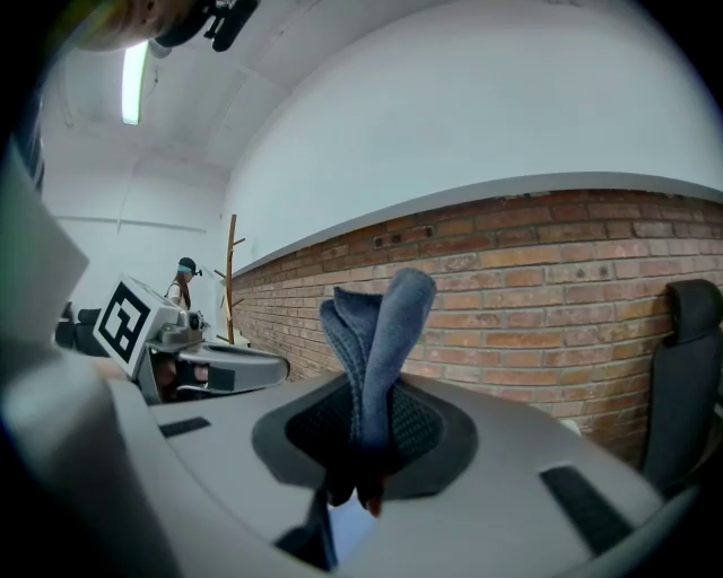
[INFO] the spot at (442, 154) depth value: 0.37 metres.
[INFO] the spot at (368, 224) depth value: 0.60 metres.
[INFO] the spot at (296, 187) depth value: 0.74 metres.
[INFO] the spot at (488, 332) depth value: 0.43 metres.
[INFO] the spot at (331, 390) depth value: 0.08 metres.
